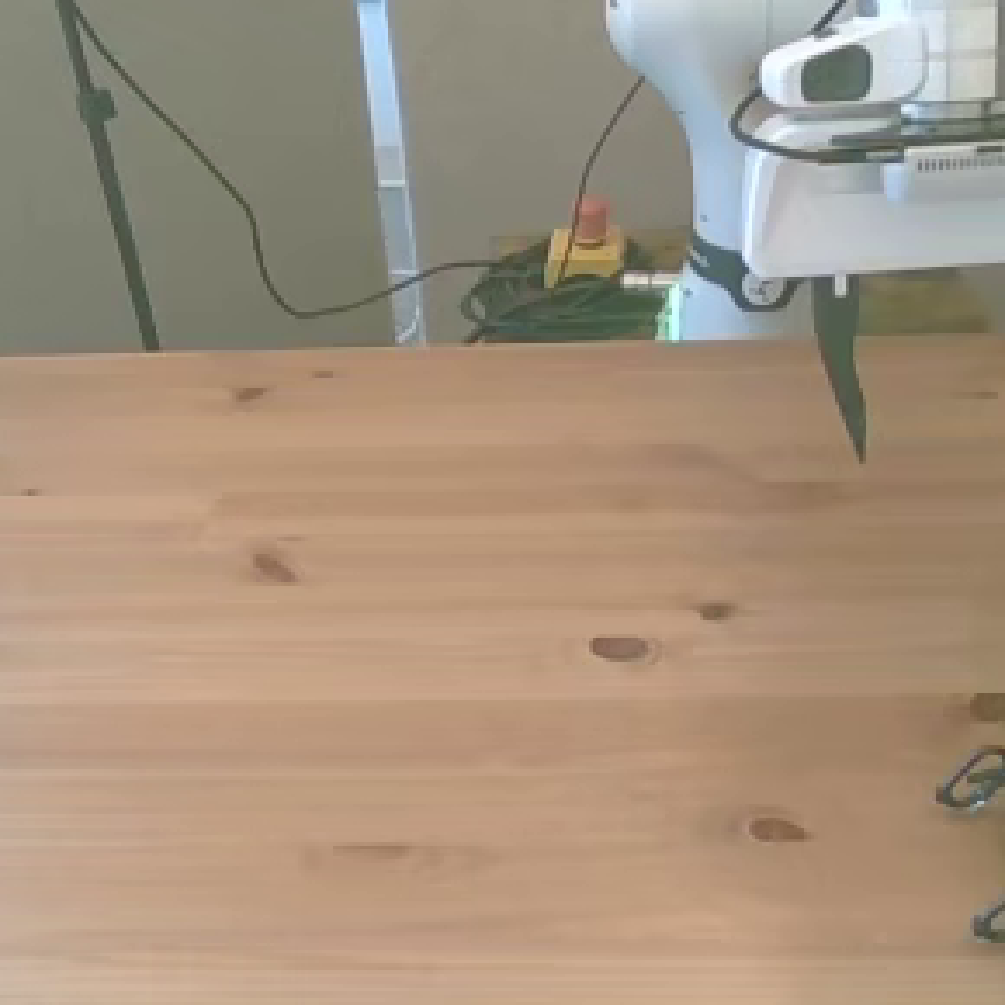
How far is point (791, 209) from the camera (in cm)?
63.4
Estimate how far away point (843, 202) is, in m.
0.632
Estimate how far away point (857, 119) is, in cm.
60.9
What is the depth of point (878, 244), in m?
0.638
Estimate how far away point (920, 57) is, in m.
0.586
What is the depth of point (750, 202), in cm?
63.0
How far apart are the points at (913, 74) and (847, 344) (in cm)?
13.5
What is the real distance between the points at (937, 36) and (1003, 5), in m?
0.029
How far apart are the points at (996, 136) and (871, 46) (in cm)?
7.2
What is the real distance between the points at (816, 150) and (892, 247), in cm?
6.0
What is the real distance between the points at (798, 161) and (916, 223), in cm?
6.3
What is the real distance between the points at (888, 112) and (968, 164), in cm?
4.6
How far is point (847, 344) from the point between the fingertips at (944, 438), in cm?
7.6
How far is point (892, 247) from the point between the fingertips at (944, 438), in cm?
11.1
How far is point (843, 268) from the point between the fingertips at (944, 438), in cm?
11.1
